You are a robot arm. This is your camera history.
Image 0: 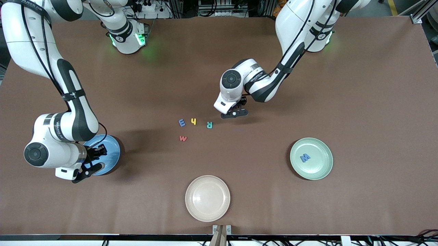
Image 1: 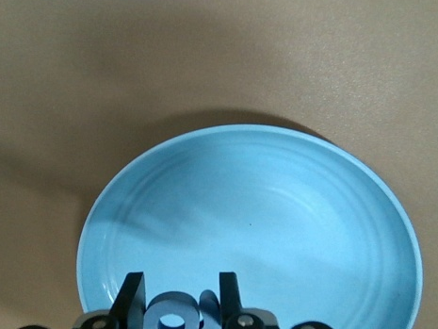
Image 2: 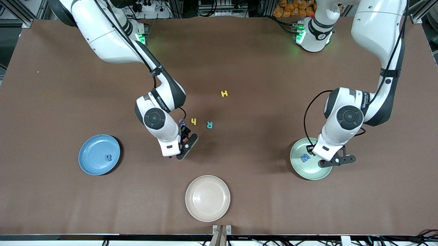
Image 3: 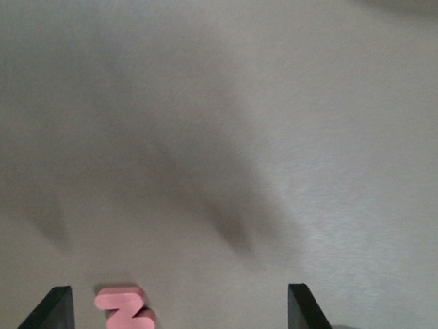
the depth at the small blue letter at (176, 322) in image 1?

0.158 metres.

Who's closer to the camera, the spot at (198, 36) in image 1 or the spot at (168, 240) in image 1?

The spot at (198, 36) in image 1.

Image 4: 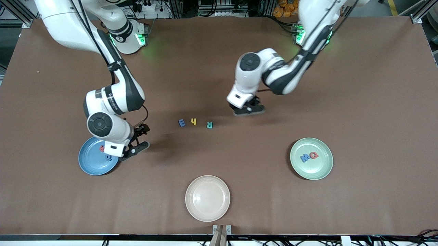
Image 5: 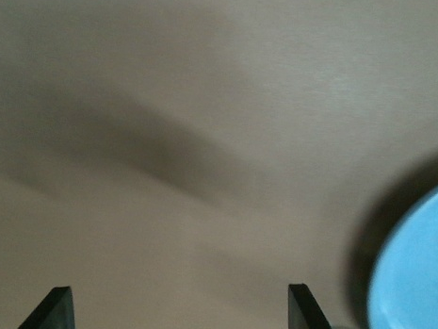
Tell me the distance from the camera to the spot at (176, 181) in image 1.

0.211 metres.

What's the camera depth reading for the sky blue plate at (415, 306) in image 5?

0.273 metres.

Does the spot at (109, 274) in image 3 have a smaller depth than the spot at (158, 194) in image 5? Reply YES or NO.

YES.

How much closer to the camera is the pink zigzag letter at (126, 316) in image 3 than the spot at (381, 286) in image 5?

0.070 metres.

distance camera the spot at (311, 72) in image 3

0.184 metres.

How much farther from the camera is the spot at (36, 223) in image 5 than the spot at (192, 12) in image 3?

0.070 metres.

